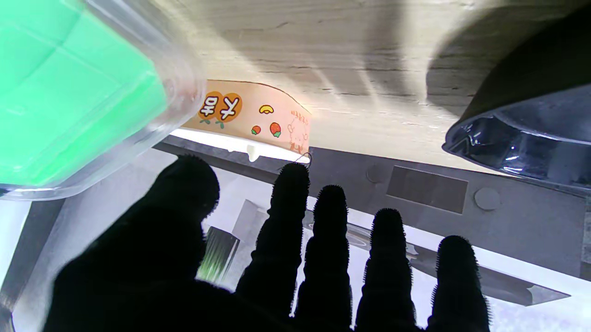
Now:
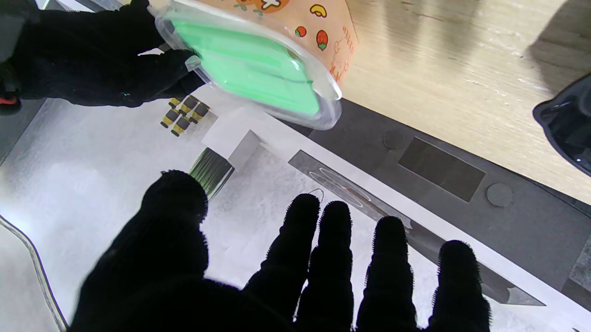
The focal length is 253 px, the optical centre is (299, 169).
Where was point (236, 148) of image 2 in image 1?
[237, 219]
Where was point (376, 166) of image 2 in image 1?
[367, 200]
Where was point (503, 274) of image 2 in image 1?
[516, 274]
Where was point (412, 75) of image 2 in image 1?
[361, 127]
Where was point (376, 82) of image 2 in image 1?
[338, 136]
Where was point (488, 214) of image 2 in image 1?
[483, 219]
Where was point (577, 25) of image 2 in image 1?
[446, 82]
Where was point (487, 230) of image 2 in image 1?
[488, 235]
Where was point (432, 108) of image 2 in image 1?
[391, 145]
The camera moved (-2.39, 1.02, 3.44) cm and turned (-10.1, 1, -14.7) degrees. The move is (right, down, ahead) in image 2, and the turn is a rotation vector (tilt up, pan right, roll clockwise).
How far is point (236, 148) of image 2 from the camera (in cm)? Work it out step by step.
In image 1: (237, 219)
Lens distortion: small
Without the rotation = (237, 219) rotated by (10.1, -1, 14.7) degrees = (228, 157)
Shift in y = 157 - 148 = 9 px, too small to triangulate
Estimated depth: about 54.0 cm
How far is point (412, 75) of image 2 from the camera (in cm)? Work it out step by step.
In image 1: (361, 127)
Lens distortion: small
Without the rotation = (361, 127) rotated by (10.1, -1, 14.7) degrees = (374, 98)
Shift in x = 374 - 412 = -38 px
Pixels from centre = 374 - 299 = 75 px
Depth = (focal length * move right - pixels from centre * move ahead) / shift = (253 * (-2.39) - 75 * 3.44) / (-38) = (-604.67 - 258) / (-38) = -862.67 / (-38) = 22.7 cm
